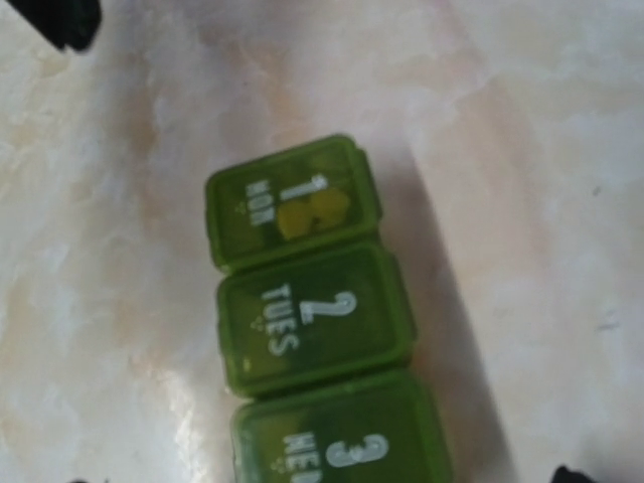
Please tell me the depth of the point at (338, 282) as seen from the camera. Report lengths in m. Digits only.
0.109
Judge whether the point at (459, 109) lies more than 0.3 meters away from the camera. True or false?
False.
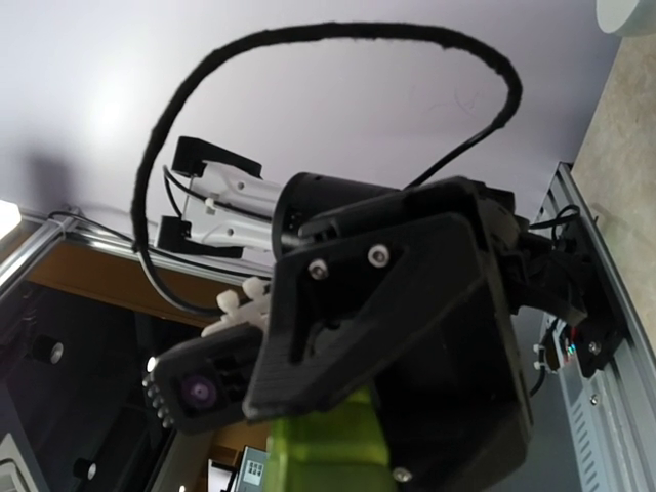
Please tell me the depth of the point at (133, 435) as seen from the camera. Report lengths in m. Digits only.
4.935
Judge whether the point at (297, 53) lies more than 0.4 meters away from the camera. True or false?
True.
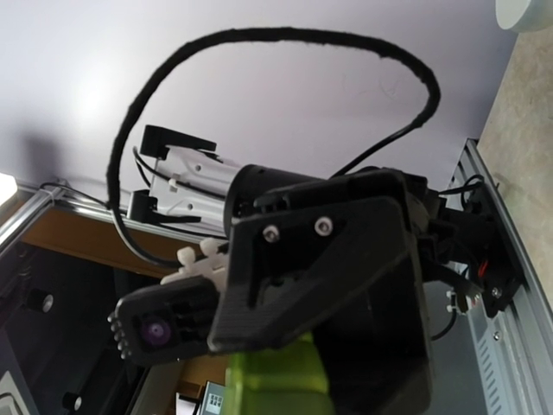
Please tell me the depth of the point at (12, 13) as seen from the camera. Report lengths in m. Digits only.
0.634
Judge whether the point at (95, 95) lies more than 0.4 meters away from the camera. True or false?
True.
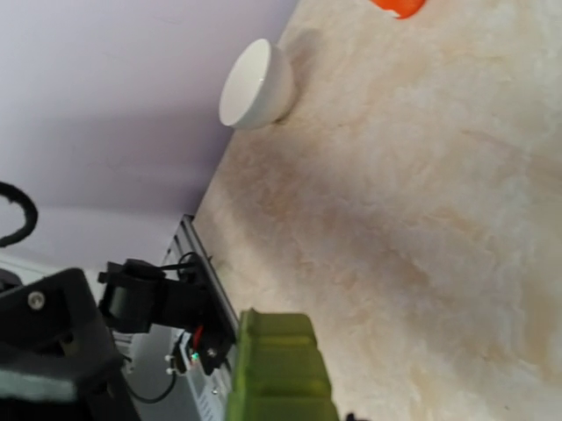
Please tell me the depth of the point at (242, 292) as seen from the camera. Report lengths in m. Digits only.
0.536
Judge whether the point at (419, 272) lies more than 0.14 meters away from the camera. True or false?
True.
